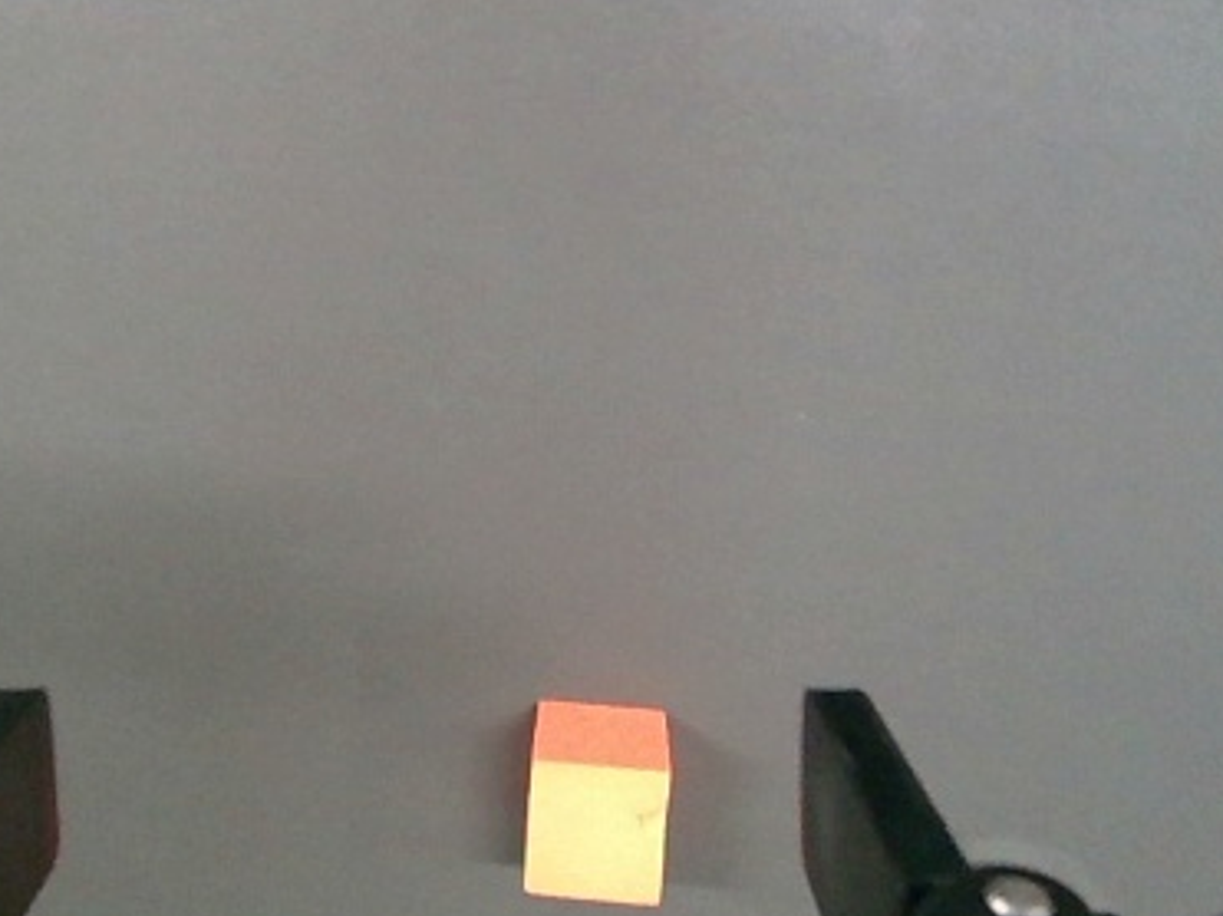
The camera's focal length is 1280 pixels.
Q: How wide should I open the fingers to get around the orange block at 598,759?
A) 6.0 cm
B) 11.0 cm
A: A
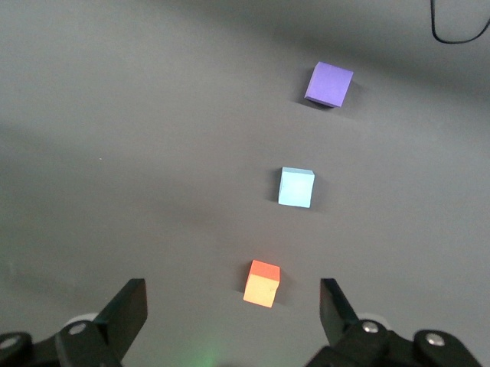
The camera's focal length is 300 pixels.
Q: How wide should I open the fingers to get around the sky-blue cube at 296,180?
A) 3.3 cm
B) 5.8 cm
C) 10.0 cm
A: B
